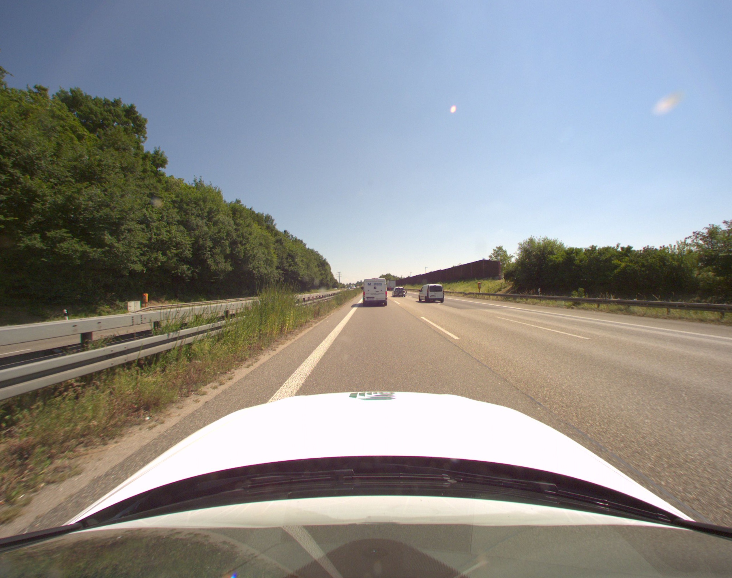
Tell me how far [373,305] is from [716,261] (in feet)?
63.7

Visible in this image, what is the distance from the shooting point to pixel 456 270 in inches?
2701

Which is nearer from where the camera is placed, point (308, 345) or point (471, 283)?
point (308, 345)

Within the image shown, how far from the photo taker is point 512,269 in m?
32.2

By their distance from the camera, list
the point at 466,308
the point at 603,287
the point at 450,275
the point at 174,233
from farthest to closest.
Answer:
the point at 450,275 → the point at 174,233 → the point at 603,287 → the point at 466,308

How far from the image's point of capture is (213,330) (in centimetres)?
631

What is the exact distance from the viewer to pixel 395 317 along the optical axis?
47.2 feet

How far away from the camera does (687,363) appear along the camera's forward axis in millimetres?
5304

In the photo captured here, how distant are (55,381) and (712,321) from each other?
61.8 ft

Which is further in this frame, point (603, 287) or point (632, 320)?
point (603, 287)

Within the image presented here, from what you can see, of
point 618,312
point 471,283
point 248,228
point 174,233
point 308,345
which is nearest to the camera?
point 308,345

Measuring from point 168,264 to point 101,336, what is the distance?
1397 inches

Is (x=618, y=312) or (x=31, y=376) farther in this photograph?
(x=618, y=312)

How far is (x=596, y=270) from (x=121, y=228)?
39937 mm

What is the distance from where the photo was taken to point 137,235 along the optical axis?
2648 cm

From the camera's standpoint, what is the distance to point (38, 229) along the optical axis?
22.1m

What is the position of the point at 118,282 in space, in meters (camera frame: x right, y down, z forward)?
(-25.43, -0.68, 29.04)

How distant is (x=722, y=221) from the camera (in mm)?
13758

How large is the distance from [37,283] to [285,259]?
2276 inches

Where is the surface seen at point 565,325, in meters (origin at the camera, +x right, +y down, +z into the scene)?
(7.66, 1.39, 10.68)

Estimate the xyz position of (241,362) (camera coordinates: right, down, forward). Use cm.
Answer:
(-261, 153, 594)

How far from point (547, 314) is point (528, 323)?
4.84 meters

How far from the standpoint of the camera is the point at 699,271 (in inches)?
599
